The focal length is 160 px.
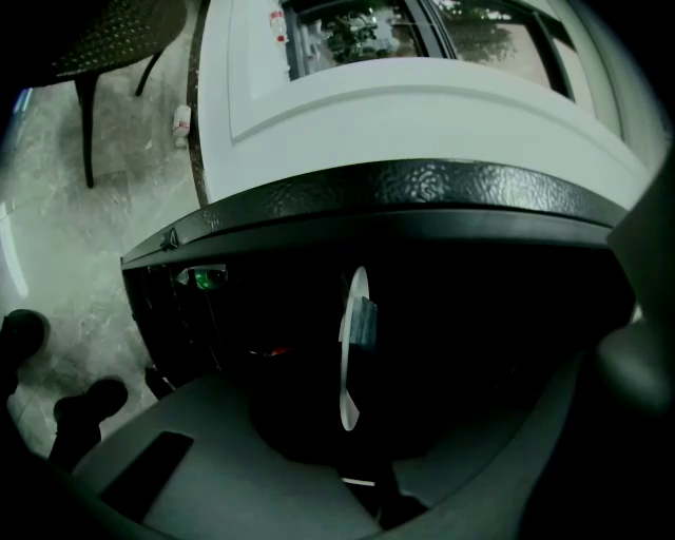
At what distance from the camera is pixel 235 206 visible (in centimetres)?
7.2

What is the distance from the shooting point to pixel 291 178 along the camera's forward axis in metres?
0.063

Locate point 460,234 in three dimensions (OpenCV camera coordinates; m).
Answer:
(0.046, -0.013, 0.052)

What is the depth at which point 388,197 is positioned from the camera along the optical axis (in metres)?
0.055

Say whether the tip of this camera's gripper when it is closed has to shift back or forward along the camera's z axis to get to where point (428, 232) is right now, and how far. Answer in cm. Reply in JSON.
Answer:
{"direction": "back", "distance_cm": 5.5}

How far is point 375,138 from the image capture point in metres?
0.326

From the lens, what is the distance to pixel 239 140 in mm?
375

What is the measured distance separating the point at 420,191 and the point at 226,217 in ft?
0.314

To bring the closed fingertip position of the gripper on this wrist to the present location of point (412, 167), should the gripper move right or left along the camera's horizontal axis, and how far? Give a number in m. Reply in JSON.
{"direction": "right", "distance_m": 0.019}

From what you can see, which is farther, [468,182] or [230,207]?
[230,207]

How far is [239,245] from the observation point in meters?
0.077

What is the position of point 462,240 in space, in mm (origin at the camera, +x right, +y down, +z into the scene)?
(51, -11, 56)

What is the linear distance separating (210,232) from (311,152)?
1.337ft

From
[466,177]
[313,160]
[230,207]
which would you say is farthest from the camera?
[313,160]

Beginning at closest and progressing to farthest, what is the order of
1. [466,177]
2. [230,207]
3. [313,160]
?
[466,177] → [230,207] → [313,160]

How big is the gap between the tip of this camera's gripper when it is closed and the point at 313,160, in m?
0.441

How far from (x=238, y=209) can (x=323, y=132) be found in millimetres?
420

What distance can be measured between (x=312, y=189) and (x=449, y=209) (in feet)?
0.179

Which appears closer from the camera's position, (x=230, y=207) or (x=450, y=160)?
(x=450, y=160)

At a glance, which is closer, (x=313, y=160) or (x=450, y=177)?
(x=450, y=177)

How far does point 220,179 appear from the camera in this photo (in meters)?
0.440

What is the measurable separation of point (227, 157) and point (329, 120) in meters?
0.363

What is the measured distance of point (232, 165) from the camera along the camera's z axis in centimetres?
41.3

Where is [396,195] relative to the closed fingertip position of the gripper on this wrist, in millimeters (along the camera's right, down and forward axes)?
(13, -81, -55)

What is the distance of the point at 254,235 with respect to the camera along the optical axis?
0.073 m

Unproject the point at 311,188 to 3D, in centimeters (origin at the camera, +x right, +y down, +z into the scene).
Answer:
(-1.2, -3.3, 6.1)

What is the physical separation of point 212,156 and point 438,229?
0.724m
